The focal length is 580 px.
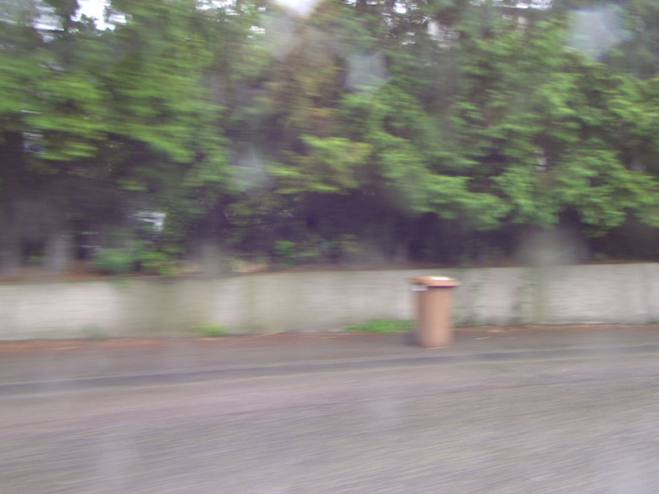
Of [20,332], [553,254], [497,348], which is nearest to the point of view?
[20,332]

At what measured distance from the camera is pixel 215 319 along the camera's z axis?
8120 mm

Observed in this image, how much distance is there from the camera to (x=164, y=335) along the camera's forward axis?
25.4ft

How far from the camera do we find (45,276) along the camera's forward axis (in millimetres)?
7300

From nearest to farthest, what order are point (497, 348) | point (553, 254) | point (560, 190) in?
point (497, 348) → point (560, 190) → point (553, 254)

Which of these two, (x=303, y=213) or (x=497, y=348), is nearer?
(x=497, y=348)

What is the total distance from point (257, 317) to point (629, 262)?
26.7ft

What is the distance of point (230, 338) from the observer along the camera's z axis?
7.95 m

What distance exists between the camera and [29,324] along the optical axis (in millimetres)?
6843

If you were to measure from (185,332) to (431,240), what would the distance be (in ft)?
15.8

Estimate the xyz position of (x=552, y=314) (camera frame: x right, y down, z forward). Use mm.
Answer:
(4141, 1226, 11322)

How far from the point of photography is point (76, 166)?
735 centimetres

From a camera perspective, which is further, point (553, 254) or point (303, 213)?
point (553, 254)

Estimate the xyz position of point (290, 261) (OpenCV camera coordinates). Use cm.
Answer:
(-63, 22, 910)

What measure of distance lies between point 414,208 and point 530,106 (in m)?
2.50

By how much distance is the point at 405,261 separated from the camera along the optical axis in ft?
33.8

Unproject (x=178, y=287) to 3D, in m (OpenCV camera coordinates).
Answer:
(-2.14, 0.56, 7.96)

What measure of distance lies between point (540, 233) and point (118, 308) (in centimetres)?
897

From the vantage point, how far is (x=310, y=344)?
8.69 m

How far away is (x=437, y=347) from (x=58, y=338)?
4.96 meters

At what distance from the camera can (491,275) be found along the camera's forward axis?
1078 cm

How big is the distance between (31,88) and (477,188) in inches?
275

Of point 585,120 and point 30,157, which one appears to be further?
point 585,120
